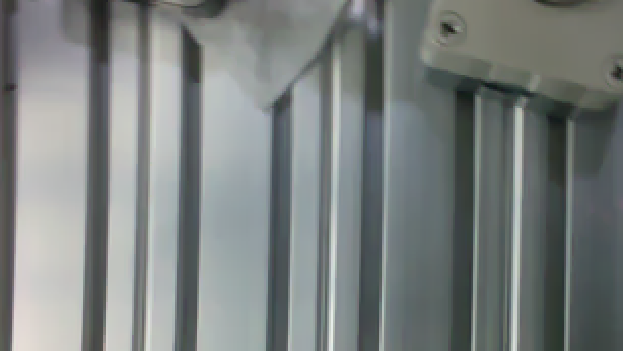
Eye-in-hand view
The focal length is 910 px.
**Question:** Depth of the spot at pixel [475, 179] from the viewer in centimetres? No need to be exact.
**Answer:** approximately 40 cm

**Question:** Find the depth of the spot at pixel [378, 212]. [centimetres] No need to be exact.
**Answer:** approximately 40 cm

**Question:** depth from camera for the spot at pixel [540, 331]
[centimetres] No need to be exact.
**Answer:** approximately 39 cm

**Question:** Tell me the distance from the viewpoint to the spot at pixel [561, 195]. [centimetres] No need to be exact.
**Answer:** approximately 39 cm

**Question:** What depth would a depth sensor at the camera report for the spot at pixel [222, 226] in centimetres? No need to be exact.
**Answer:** approximately 40 cm

